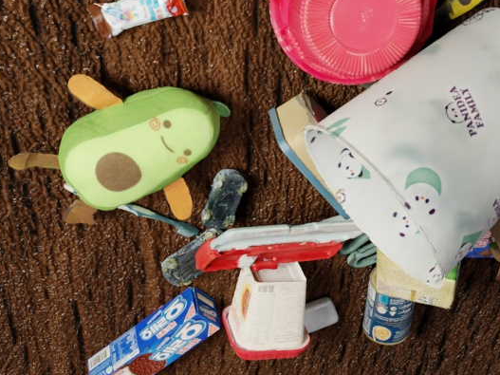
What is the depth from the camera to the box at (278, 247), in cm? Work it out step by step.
Edge pixels: (195, 254), (362, 234)
Physical span across the line of sight ≈ 22.1 cm
Span in pixels = √((362 − 195)² + (254 − 234)²) = 168 px
Focal length ≈ 870 px
Distance = focal length × physical span / span in pixels = 870 × 22.1 / 168 = 114.4 cm
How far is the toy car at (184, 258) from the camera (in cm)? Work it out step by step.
Edge pixels: (162, 275), (221, 232)
Physical span across the line of sight ≈ 9.9 cm
Span in pixels = √((221 − 162)² + (275 − 232)²) = 73 px
Distance = focal length × physical span / span in pixels = 870 × 9.9 / 73 = 118.0 cm
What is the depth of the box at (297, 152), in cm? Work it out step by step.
Edge pixels: (303, 92), (342, 216)
Physical span across the line of sight ≈ 16.4 cm
Span in pixels = √((342 − 303)² + (216 − 92)²) = 130 px
Distance = focal length × physical span / span in pixels = 870 × 16.4 / 130 = 109.8 cm
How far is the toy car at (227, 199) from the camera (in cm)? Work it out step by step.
Edge pixels: (236, 169), (214, 228)
Physical span across the line of sight ≈ 8.2 cm
Span in pixels = √((236 − 214)² + (228 − 169)²) = 63 px
Distance = focal length × physical span / span in pixels = 870 × 8.2 / 63 = 113.2 cm
